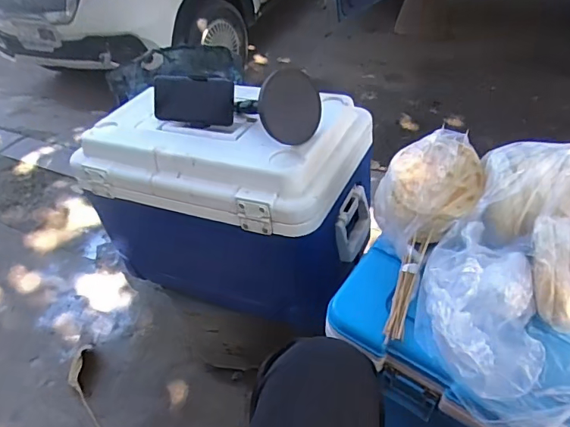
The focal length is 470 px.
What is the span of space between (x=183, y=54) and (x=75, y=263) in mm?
693

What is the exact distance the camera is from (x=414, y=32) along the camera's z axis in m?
2.165

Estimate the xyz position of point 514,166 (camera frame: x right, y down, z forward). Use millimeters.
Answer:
(273, -55, 552)

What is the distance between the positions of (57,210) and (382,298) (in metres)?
1.365

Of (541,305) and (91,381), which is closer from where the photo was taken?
(541,305)

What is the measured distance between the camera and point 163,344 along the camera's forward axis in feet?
3.685

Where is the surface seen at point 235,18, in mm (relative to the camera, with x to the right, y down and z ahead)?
(-226, -893, 2162)

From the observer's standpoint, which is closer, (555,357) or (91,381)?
(555,357)

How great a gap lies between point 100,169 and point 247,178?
29.5cm

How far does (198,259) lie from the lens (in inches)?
35.72

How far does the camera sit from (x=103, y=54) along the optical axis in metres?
2.002

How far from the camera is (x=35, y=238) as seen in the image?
153.7cm

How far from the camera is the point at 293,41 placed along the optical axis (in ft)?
7.560

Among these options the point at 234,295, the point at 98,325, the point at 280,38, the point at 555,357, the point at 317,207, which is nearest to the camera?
the point at 555,357

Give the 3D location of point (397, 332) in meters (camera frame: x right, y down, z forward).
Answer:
(0.129, 0.137, 0.537)

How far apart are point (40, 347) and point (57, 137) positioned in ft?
3.380

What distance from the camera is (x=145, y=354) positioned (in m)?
1.110

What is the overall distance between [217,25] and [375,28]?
74.2 cm

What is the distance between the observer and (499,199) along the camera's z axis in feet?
1.762

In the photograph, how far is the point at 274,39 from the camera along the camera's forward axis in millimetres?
2313

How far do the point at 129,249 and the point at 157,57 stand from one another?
0.490 metres

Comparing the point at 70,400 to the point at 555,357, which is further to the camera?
the point at 70,400

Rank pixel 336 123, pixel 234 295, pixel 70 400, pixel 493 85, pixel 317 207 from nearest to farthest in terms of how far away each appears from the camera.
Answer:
pixel 317 207 < pixel 336 123 < pixel 234 295 < pixel 70 400 < pixel 493 85
